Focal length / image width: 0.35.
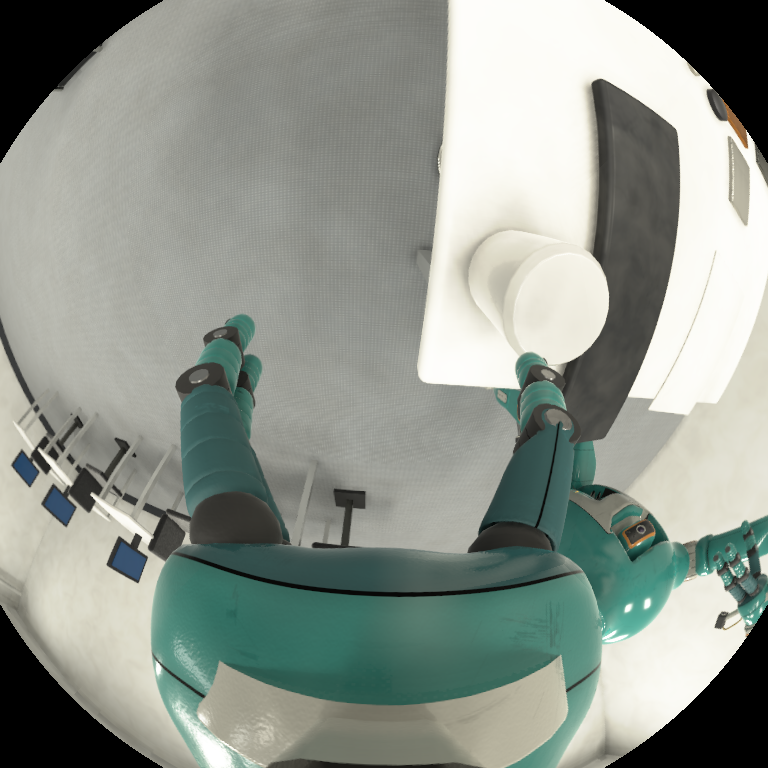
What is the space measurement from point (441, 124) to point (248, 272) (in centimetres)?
89.8

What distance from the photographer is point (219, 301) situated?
3.152 ft

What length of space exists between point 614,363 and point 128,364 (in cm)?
213.0

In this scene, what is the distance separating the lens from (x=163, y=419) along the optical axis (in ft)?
4.667

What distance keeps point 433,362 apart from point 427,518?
6.765ft

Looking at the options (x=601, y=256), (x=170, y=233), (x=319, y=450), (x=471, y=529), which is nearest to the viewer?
(x=601, y=256)

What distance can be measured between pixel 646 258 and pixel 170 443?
2.473 meters

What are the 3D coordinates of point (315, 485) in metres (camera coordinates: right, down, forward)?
(-0.473, 0.701, 1.711)

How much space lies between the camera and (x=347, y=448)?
146.0 centimetres

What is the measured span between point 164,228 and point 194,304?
1.307 feet

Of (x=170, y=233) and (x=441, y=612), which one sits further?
(x=170, y=233)

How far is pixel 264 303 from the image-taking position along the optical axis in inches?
38.36

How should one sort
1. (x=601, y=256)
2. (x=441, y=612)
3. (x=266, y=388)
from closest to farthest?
(x=441, y=612) < (x=601, y=256) < (x=266, y=388)

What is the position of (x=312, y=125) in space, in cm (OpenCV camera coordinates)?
(-24.1, -87.3, 57.5)

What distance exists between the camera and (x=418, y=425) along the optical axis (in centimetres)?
133.9

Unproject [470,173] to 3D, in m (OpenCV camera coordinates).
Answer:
(0.069, -0.168, 0.159)

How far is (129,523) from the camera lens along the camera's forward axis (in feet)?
3.478

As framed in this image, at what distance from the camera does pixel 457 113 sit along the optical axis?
12.8 cm

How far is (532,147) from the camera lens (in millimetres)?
136

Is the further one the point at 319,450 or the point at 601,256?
the point at 319,450

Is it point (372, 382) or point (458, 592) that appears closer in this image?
point (458, 592)

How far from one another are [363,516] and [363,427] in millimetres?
1040

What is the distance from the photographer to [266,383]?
1210mm
